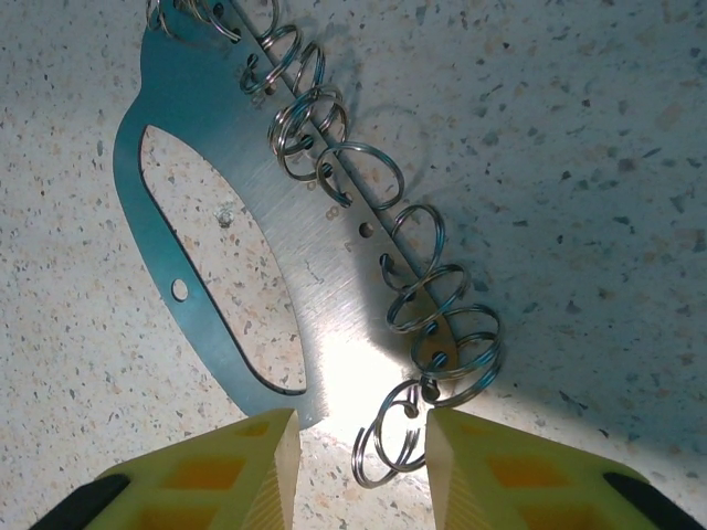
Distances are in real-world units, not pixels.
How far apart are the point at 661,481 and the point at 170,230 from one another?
0.503ft

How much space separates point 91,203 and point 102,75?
0.047 m

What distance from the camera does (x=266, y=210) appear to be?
0.131 m

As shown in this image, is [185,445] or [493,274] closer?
[185,445]

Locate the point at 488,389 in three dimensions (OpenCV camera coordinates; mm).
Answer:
(34, 30, 108)

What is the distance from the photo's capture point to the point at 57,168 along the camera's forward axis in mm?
172

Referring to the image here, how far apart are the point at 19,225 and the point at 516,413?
8.32 inches

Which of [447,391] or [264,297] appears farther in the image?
[264,297]

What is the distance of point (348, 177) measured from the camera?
11.8 centimetres

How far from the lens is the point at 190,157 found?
14.2cm

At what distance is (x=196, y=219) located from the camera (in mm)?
144

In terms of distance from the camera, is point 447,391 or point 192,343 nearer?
point 447,391

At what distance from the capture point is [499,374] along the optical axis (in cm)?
10.7

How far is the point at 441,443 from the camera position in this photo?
7.8cm

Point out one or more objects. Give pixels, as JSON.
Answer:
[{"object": "keyring", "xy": [397, 322]}]

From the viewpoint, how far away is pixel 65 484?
0.635 ft

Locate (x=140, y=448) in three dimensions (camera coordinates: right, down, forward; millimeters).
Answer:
(-85, 71, 169)

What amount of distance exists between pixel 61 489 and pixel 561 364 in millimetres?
222
